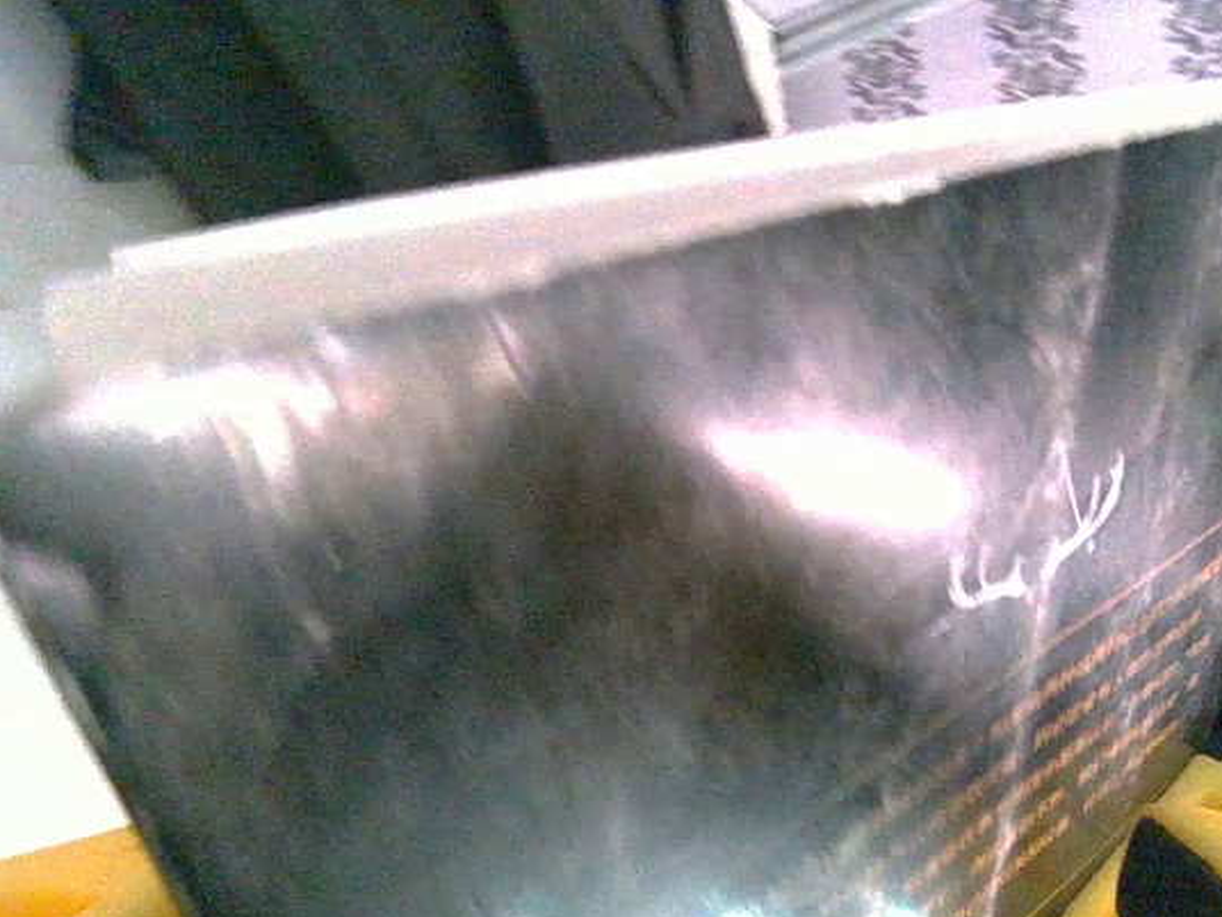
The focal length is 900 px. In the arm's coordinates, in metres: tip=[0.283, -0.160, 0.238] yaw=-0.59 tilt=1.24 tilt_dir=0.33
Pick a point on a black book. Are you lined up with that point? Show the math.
Black book: pixel (682, 646)
Going straight down, the gripper lands at: (719, 843)
Gap right in the image ≈ -0.035 m
Gap up in the image ≈ 0.010 m
Image right, in the arm's axes = (cos(yaw), sin(yaw)) = (cos(-0.59), sin(-0.59)) = (0.831, -0.556)
Image up, in the arm's axes = (-sin(yaw), cos(yaw)) = (0.556, 0.831)
Move = gap right * image right + gap up * image up = -0.035 * (0.831, -0.556) + 0.010 * (0.556, 0.831) = (-0.024, 0.028) m
Target = tip + move = (0.283, -0.160) + (-0.024, 0.028) = (0.259, -0.132) m
Length of the move = sqrt((-0.024)^2 + 0.028^2) = 0.037 m
Lined up (within 0.02 m)? 0.037 >= 0.02, so no
